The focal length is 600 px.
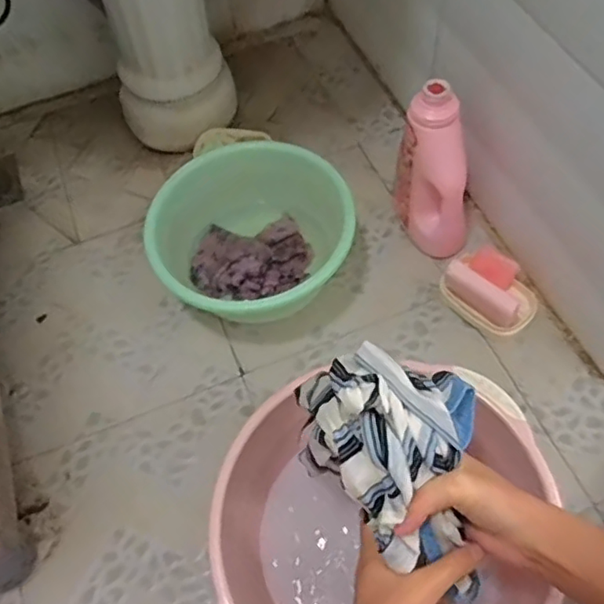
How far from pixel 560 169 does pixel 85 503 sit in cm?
65.5

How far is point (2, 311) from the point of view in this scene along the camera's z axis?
2.756 feet

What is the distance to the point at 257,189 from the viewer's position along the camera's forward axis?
0.85 m

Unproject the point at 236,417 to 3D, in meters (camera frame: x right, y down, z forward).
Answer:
(-0.080, 0.142, 0.732)

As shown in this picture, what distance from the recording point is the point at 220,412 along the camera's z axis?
28.94 inches

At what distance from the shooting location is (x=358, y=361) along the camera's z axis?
444 mm

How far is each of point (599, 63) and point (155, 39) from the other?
1.852 feet

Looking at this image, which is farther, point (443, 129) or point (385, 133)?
point (385, 133)

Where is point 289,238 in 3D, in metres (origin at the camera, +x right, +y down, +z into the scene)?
(-0.018, -0.091, 0.865)

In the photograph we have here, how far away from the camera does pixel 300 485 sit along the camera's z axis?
25.44 inches

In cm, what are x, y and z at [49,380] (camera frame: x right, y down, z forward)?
(-33.3, 10.4, 78.9)

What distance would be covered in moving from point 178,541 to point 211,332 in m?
0.26

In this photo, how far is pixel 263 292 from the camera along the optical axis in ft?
2.64

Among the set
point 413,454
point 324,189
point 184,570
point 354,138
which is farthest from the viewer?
point 354,138

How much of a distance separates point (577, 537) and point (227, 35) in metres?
1.05

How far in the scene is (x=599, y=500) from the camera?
65.7 cm

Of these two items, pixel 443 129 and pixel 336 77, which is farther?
pixel 336 77

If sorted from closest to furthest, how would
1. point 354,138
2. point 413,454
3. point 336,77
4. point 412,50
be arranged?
point 413,454 < point 412,50 < point 354,138 < point 336,77

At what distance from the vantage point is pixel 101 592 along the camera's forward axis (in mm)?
640

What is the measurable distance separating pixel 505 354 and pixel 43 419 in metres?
0.59

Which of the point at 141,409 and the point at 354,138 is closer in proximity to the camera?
the point at 141,409

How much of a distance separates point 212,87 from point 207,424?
0.54 metres

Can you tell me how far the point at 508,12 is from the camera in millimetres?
647
